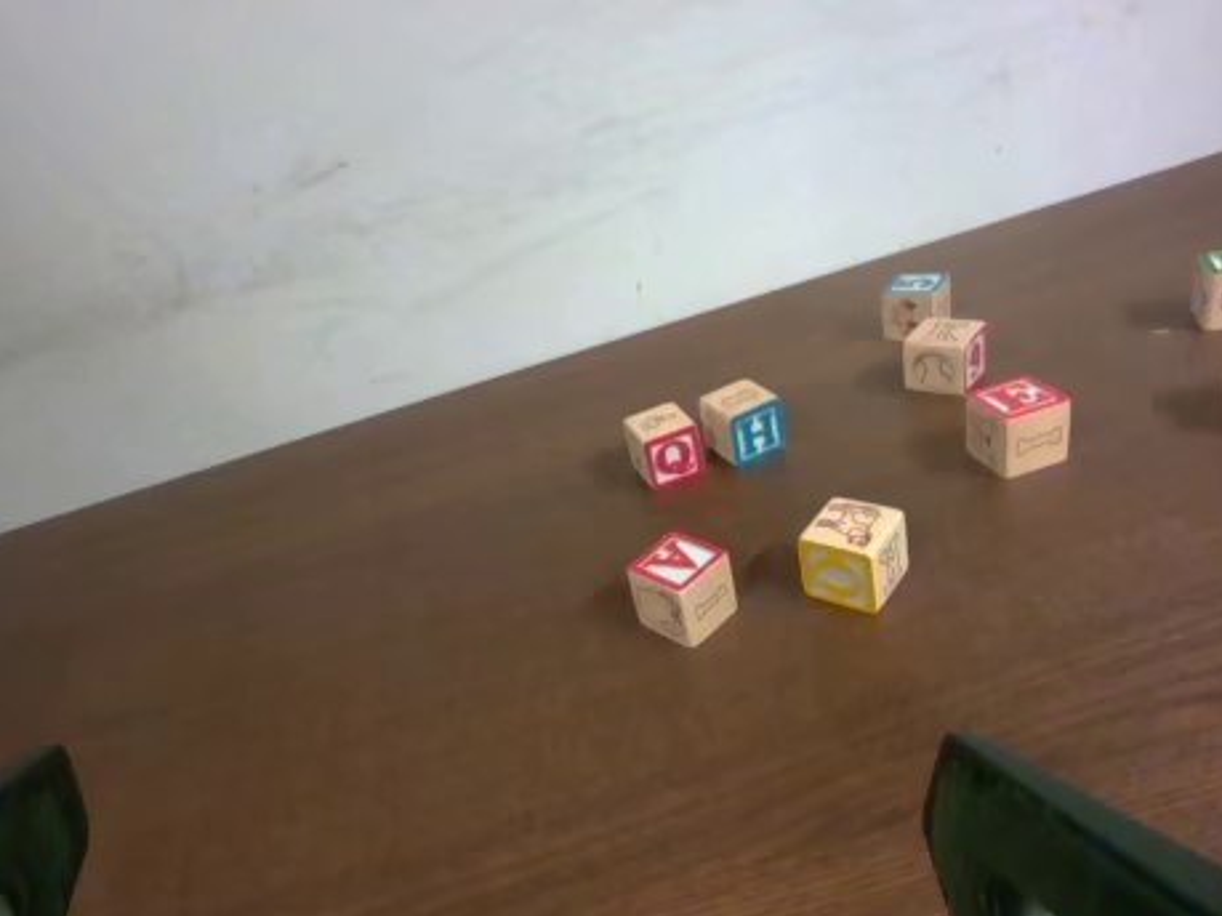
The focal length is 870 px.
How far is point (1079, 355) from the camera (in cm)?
44.9
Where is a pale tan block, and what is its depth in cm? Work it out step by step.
Position in the image: (682, 571)
Edges: (646, 621), (723, 552)
Span in the image = sqrt((723 - 646)^2 + (621 - 552)^2) = 103 px
Real span ≈ 4.3 cm
Distance from the camera = focal length * real span / span in the image = 870 * 4.3 / 103 = 36.3 cm
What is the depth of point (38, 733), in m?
0.419
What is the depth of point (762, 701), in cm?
31.4
